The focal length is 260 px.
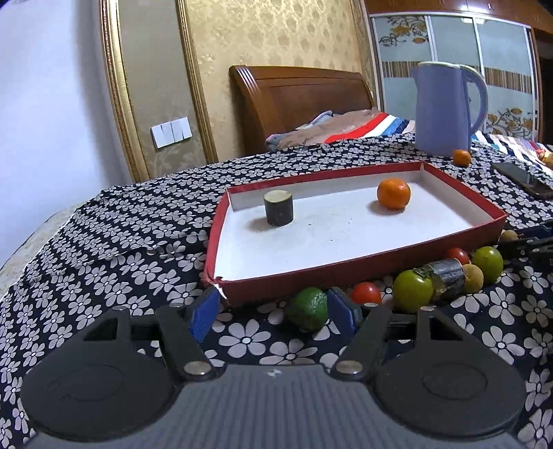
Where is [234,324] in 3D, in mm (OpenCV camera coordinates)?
(-32, 76, 197)

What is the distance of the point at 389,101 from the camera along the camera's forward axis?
118.99 inches

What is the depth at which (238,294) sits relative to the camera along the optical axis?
19.5 centimetres

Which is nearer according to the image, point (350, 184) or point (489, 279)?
point (489, 279)

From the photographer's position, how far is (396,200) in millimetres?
292

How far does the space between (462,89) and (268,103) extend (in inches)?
39.46

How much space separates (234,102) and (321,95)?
2.474 ft

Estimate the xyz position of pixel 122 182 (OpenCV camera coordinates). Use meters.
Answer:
(-0.603, -0.191, 0.893)

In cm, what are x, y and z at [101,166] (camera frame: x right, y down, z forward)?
(-66.0, -24.2, 80.8)

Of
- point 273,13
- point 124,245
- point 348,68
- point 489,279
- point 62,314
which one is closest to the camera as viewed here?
point 489,279

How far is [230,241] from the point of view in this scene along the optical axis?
29.4 cm

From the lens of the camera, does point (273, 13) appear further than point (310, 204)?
Yes

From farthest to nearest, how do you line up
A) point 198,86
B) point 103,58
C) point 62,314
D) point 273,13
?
point 273,13
point 198,86
point 103,58
point 62,314

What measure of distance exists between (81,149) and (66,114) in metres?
0.152

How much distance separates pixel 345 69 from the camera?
6.747ft

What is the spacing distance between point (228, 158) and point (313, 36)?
132.2 cm

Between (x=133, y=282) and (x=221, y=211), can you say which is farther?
(x=221, y=211)

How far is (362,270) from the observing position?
0.652 feet

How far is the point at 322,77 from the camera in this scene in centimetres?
166.6

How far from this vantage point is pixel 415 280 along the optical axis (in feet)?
0.541

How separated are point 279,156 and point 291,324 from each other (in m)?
0.483

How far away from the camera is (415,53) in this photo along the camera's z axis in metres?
2.446

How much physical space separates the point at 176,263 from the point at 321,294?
176 mm
